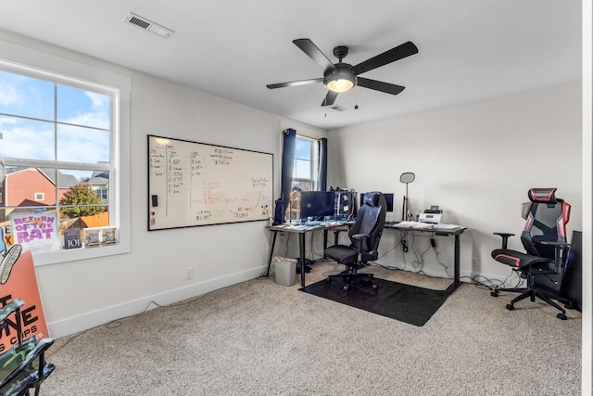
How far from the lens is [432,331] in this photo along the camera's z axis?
2.55 meters

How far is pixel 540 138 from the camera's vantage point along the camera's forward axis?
3.51 m

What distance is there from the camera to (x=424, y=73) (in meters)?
2.99

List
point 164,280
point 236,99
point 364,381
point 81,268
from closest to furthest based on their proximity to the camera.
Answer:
point 364,381 < point 81,268 < point 164,280 < point 236,99

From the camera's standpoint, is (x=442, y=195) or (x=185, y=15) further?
(x=442, y=195)

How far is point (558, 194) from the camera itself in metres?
3.41

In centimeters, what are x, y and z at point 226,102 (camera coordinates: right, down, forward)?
(-89, -122, 376)

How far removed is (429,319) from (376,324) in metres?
0.53

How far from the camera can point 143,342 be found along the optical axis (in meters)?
2.38

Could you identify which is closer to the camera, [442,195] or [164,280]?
[164,280]

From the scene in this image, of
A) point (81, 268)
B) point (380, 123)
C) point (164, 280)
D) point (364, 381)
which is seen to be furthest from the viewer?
point (380, 123)

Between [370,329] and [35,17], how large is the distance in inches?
138

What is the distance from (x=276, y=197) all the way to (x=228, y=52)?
7.39 feet

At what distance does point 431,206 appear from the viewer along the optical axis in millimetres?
4293

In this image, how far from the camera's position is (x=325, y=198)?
464 centimetres

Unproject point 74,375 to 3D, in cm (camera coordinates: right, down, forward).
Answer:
(-149, 119, 198)

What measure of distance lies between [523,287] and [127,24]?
4.86 meters

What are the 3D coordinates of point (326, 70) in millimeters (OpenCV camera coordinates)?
(240, -1018, 2342)

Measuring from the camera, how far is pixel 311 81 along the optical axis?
2.50m

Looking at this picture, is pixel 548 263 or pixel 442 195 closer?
pixel 548 263

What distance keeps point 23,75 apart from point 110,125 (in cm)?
68

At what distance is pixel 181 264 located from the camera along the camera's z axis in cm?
334

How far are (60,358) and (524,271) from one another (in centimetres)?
421
